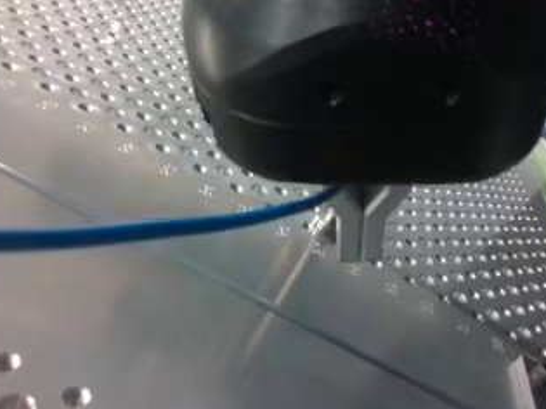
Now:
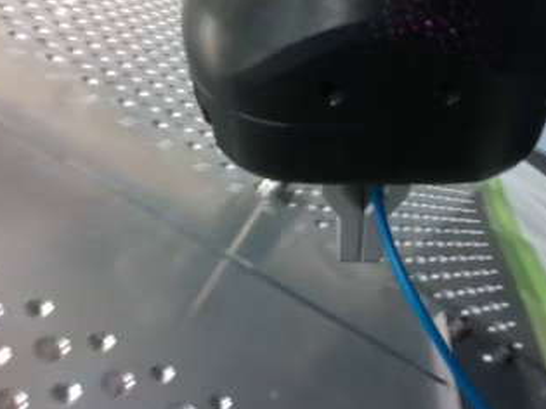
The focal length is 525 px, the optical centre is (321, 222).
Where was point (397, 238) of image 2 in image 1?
[461, 270]
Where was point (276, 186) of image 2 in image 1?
[324, 224]
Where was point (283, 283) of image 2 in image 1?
[340, 339]
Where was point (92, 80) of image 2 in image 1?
[128, 127]
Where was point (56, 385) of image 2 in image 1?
out of view
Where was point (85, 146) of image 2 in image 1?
[121, 201]
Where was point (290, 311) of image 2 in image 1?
[349, 373]
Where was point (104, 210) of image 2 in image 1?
[141, 273]
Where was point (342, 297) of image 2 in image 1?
[406, 349]
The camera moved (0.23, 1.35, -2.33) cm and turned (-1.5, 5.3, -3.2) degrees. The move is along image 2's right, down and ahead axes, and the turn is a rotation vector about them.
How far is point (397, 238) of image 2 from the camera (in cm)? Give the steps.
In image 1: (461, 270)
Lens distortion: small
With the camera's turn undone = (461, 270) rotated by (1.5, -5.3, 3.2) degrees = (407, 262)
Shift in y = 262 - 238 = 24 px
Pixels from centre = 262 - 222 = 40 px
Depth = (focal length × move down - pixels from centre × move ahead) / shift = (525 × 1.35 - 40 × (-2.33)) / 24 = (708.75 - (-93.2)) / 24 = 801.95 / 24 = 33.4 cm
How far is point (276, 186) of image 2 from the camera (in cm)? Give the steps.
In image 1: (324, 224)
Lens distortion: small
With the camera's turn undone = (324, 224) rotated by (1.5, -5.3, 3.2) degrees = (276, 209)
Shift in y = 209 - 186 = 23 px
Pixels from centre = 209 - 222 = -13 px
Depth = (focal length × move down - pixels from centre × move ahead) / shift = (525 × 1.35 - (-13) × (-2.33)) / 23 = (708.75 - 30.29) / 23 = 678.46 / 23 = 29.5 cm
